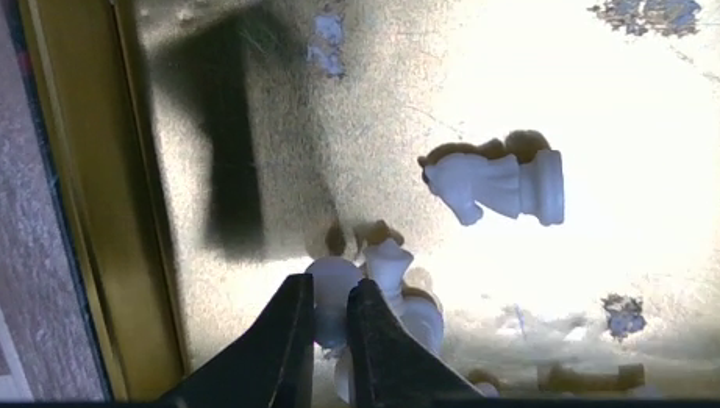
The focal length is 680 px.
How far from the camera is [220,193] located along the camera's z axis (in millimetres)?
165

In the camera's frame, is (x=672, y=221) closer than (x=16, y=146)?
No

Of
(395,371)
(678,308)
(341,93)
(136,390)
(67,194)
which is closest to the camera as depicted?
(395,371)

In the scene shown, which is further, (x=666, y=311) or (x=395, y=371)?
(x=666, y=311)

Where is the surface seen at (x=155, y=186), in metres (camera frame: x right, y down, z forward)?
(-0.050, -0.004, 0.164)

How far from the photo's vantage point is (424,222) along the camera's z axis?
0.170m

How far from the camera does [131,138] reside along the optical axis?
0.158m

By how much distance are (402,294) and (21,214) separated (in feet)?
0.302

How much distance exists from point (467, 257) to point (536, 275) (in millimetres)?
19

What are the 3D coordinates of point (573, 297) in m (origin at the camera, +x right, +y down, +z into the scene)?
(0.056, 0.025, 0.178)

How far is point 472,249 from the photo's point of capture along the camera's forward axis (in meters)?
0.173

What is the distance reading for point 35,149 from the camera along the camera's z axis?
5.51 inches

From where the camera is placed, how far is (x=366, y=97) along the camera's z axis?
0.158 metres

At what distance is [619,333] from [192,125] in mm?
123

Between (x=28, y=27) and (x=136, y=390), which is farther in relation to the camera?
(x=136, y=390)

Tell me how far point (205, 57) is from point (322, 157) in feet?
0.117

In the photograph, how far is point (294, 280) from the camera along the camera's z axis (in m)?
0.140

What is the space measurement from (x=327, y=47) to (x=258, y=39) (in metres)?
0.016

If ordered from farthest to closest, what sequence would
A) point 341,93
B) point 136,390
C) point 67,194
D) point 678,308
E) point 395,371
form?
1. point 678,308
2. point 341,93
3. point 136,390
4. point 67,194
5. point 395,371

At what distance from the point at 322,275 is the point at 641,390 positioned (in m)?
0.101

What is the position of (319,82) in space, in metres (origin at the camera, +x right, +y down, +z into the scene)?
(-0.009, -0.028, 0.157)

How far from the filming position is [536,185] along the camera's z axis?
152 mm

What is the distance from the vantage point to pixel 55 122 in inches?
4.38
